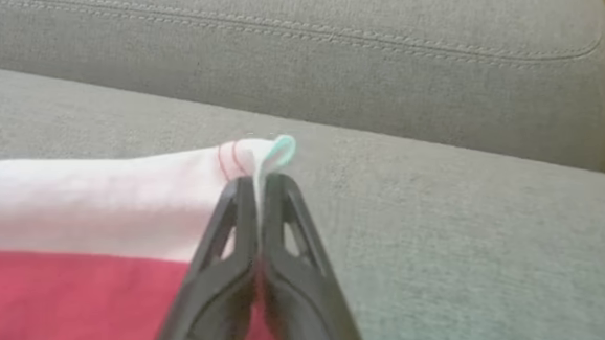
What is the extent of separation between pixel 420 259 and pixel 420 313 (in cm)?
2.0

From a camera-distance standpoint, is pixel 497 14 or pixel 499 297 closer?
pixel 499 297

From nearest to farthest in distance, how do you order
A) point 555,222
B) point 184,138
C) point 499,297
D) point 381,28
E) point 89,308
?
point 89,308
point 499,297
point 555,222
point 184,138
point 381,28

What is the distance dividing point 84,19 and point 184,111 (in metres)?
0.19

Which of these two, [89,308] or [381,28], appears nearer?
[89,308]

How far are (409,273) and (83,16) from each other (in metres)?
0.31

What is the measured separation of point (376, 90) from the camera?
34.7cm

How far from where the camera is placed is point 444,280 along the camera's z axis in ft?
0.51

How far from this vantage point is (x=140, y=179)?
0.488ft

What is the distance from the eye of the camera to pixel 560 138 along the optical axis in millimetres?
357

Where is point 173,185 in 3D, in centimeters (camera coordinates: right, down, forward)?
(-3.7, 0.5, 14.6)

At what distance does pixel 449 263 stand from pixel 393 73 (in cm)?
20.4

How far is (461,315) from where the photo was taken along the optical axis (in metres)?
0.15

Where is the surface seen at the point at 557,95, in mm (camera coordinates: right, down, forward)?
(164, -48, 347)

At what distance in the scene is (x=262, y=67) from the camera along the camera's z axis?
1.148ft

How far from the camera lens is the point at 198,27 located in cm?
35.0

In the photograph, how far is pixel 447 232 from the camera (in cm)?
17.2

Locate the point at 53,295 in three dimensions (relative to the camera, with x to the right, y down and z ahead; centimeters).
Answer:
(-6.7, 3.4, 13.4)

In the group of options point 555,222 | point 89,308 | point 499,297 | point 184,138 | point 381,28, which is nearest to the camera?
point 89,308

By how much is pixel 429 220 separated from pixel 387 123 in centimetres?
18.4

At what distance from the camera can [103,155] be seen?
190 mm

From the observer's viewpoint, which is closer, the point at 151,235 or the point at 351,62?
the point at 151,235

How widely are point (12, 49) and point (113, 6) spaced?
8.9 cm
